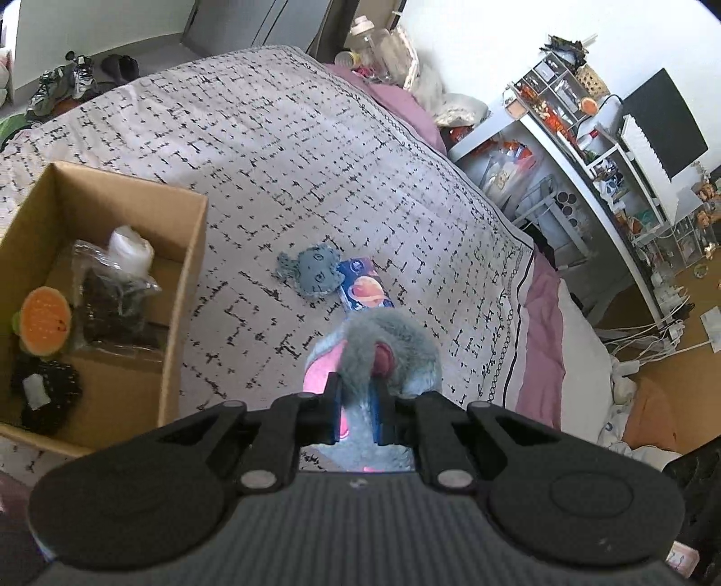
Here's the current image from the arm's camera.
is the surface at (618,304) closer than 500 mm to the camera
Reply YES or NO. NO
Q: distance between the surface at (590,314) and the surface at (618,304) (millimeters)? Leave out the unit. 143
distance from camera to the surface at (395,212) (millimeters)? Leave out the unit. 479
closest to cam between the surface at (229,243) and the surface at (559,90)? surface at (229,243)
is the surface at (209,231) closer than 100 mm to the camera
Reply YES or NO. NO
